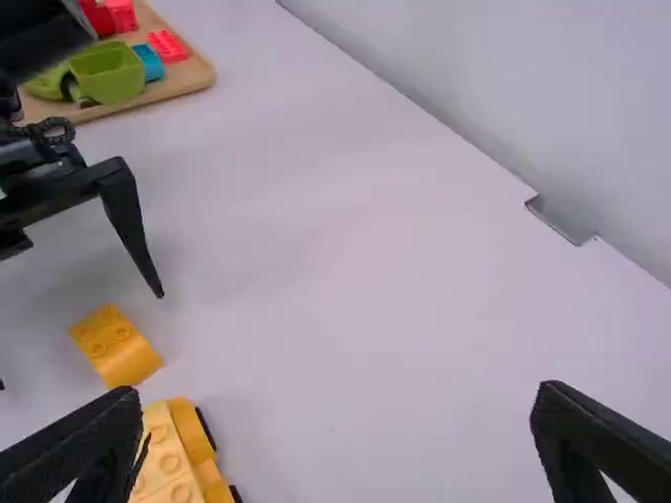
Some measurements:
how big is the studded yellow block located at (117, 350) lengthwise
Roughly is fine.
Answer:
Approx. 5 cm.
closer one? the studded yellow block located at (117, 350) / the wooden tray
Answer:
The studded yellow block.
